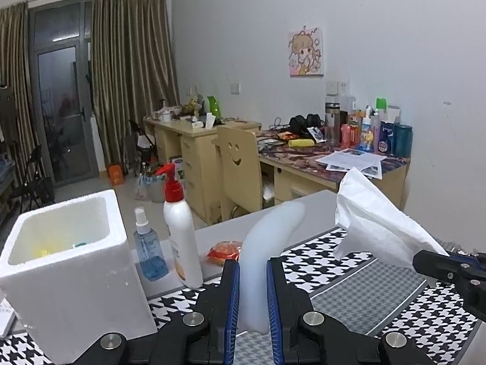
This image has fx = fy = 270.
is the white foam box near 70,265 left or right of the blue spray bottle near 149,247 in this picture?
left

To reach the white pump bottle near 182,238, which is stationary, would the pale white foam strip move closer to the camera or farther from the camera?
farther

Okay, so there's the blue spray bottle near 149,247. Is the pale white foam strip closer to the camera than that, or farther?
closer

